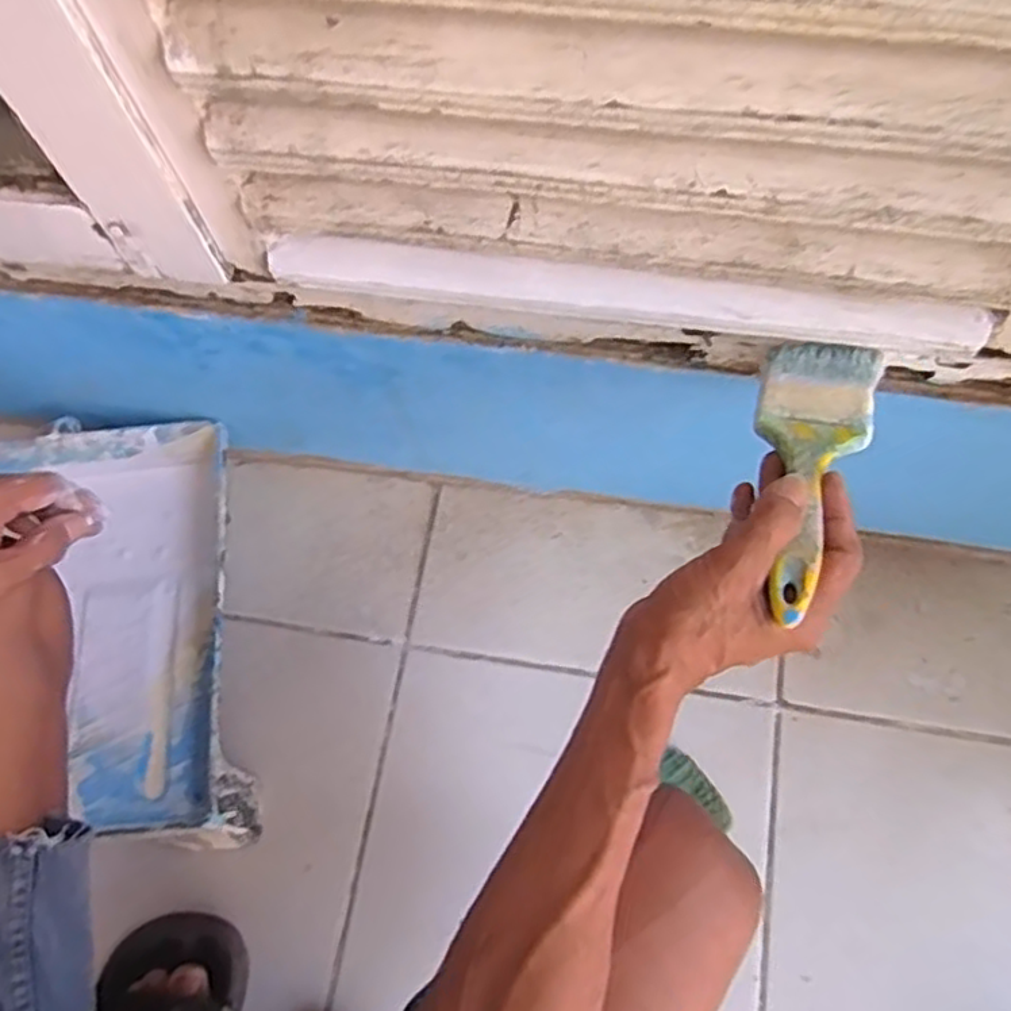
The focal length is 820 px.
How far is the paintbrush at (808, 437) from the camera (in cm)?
44.4
